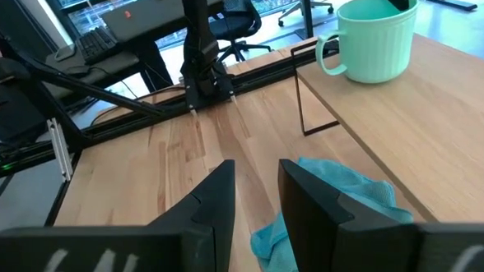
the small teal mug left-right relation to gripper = right
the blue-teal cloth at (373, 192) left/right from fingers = 181 millimeters to the right
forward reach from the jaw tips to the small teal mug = 218 millimeters
